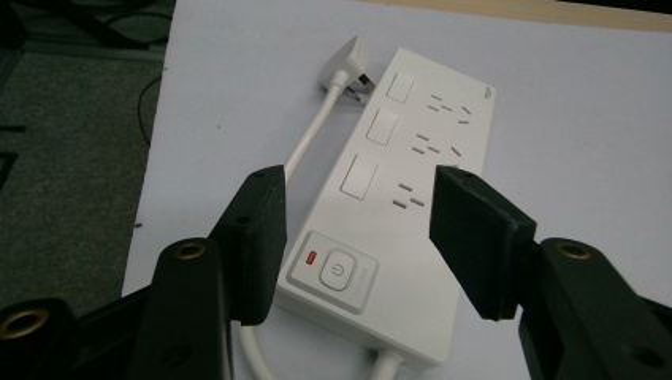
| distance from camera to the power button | 16 cm |
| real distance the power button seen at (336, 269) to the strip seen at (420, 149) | 10 cm |
